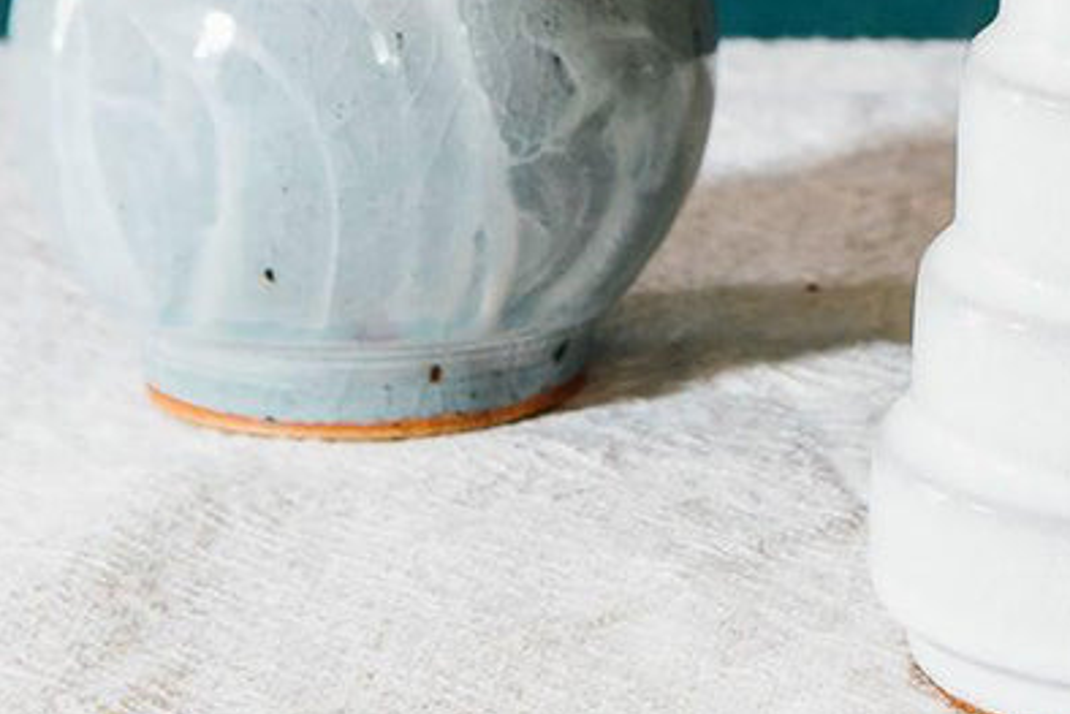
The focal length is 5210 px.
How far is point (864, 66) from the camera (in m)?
1.063
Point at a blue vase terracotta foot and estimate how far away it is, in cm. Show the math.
Position in the image: (367, 386)
Opposite edges: (150, 392), (579, 381)
Apparent size = sqrt((579 - 150)^2 + (392 - 381)^2) = 429 px
Actual size ≈ 6.7 cm
Distance from the camera = focal length * actual size / apparent size = 5210 * 6.7 / 429 = 81.4 cm
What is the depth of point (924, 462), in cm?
71.2
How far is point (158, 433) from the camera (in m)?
0.822
